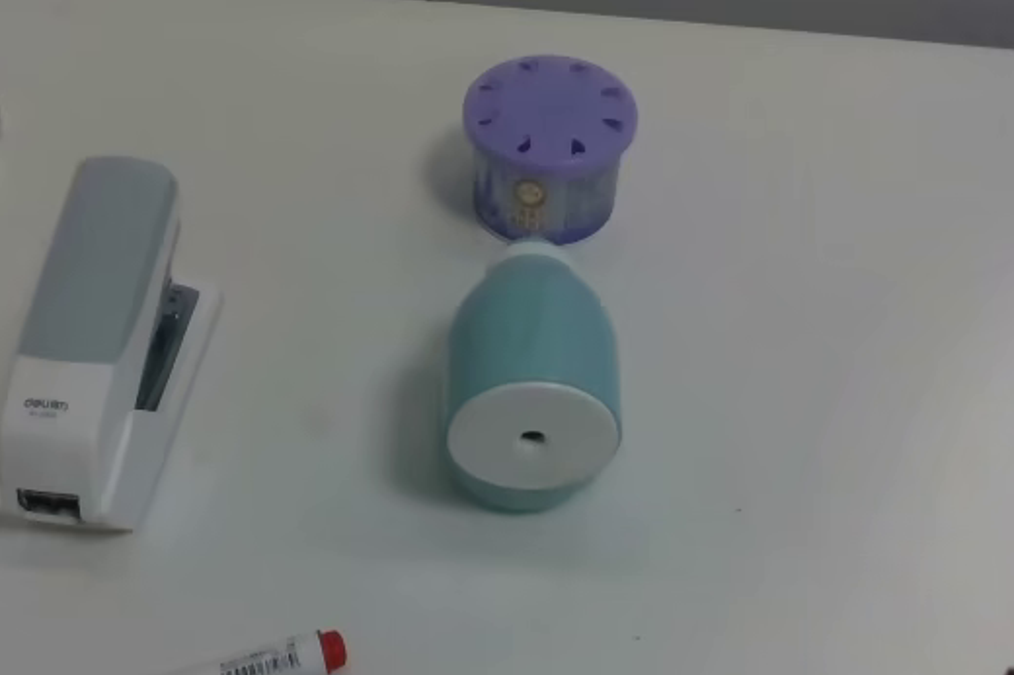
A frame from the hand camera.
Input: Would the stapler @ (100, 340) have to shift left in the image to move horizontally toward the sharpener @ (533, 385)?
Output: No
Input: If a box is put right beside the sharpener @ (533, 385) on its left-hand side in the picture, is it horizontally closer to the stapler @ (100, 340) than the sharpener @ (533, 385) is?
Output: Yes
